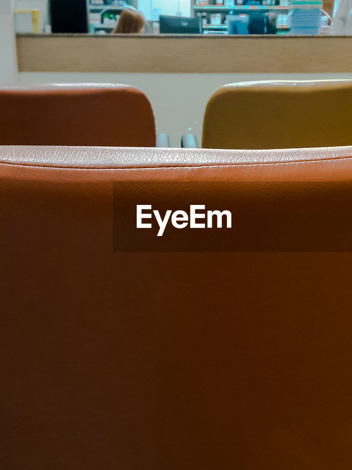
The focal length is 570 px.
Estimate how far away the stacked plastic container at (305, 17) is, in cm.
352.9
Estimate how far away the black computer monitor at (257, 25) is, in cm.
406.2
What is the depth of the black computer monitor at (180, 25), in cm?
413.3
